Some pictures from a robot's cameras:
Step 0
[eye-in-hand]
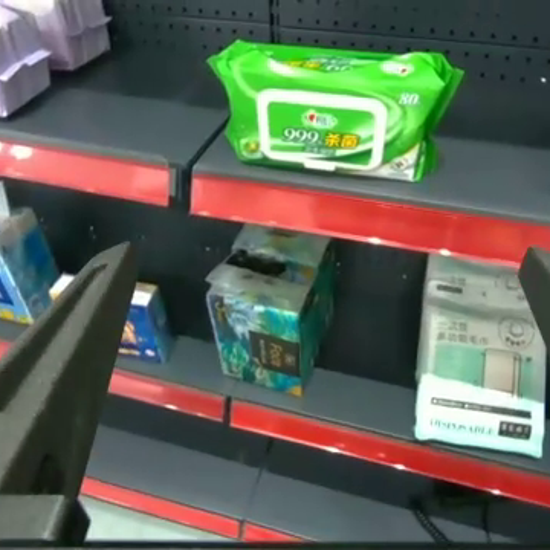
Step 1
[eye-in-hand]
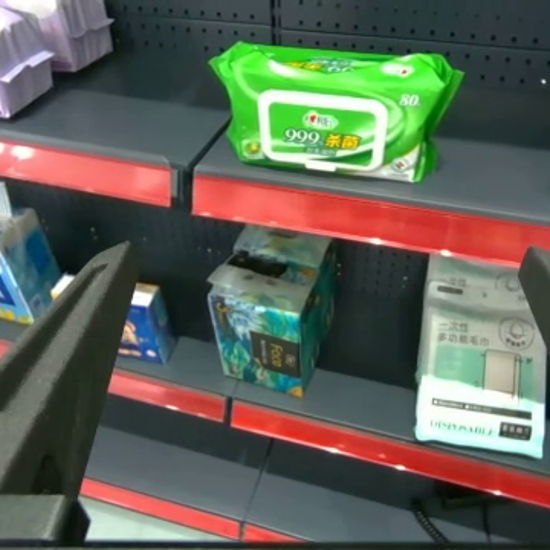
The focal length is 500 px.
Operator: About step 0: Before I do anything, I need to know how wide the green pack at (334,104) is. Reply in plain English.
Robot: Roughly 10.8 centimeters.
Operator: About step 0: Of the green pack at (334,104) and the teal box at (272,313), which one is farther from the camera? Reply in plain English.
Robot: It would be the teal box.
